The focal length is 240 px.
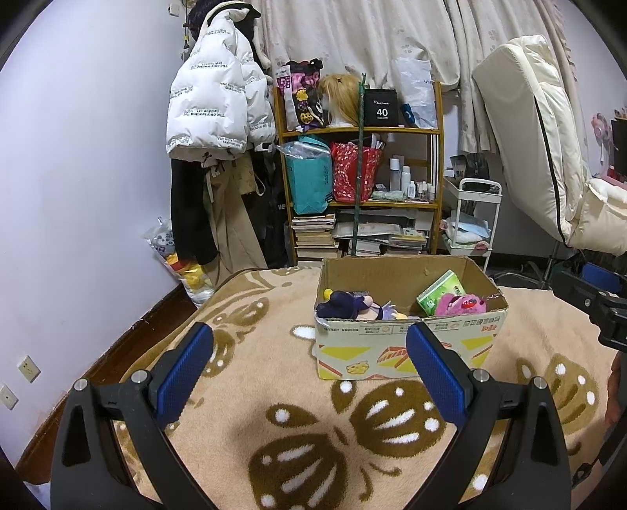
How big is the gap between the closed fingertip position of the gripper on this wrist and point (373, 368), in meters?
0.19

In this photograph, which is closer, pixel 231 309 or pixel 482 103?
pixel 231 309

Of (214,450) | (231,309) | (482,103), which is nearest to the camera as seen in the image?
(214,450)

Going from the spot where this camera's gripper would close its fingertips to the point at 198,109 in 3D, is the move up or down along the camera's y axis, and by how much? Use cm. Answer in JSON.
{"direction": "up", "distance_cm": 50.0}

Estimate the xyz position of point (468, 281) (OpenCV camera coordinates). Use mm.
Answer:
(257, 41, 333)

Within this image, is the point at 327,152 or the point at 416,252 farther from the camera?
the point at 416,252

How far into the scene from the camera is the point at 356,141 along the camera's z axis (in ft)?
3.02

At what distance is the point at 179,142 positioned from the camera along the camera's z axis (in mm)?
591

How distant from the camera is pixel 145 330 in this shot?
3.164 ft

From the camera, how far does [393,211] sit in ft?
3.45

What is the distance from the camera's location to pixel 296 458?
0.644 ft

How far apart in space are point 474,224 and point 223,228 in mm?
1128

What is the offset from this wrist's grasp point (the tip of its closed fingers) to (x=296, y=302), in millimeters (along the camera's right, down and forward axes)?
(-25, 53, 323)

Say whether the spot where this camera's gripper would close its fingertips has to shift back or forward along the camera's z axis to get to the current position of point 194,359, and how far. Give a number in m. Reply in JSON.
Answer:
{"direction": "back", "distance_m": 0.049}

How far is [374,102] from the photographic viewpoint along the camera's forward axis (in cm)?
81.9

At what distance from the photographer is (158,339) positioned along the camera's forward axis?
3.306 feet

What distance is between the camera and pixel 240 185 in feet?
3.35

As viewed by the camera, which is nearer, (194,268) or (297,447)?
(297,447)

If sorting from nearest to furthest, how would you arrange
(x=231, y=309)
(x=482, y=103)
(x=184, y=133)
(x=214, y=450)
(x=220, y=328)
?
1. (x=214, y=450)
2. (x=220, y=328)
3. (x=231, y=309)
4. (x=184, y=133)
5. (x=482, y=103)

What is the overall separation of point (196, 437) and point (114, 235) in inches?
38.64

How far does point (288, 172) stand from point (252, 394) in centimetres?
89.4

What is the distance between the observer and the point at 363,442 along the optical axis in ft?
0.69

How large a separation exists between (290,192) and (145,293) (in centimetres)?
87.0

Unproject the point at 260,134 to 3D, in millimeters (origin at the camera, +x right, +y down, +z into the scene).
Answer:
(-196, -475, 850)

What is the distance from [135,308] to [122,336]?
157 millimetres

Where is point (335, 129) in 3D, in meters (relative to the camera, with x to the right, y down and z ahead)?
(0.104, -0.521, 0.902)

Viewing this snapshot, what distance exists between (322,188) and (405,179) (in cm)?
39.0
